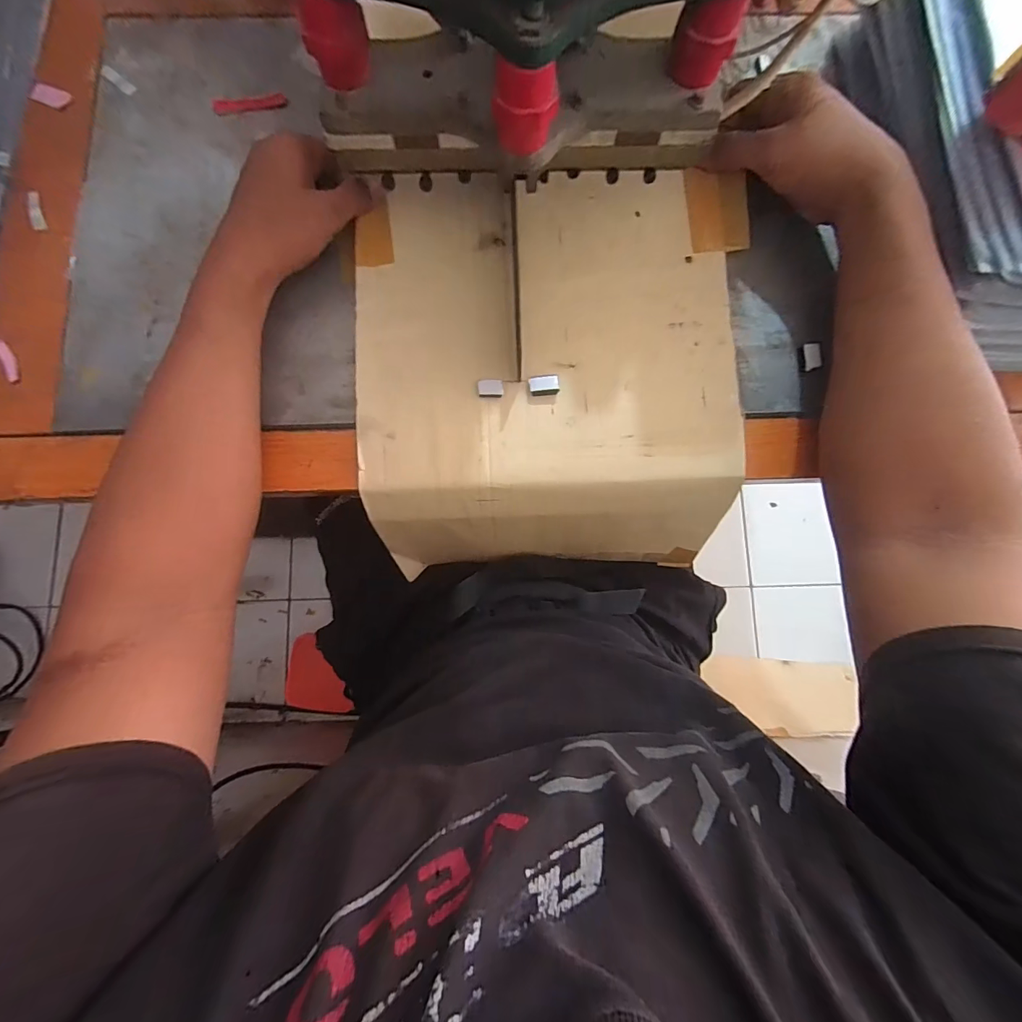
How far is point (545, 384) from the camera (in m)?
0.340
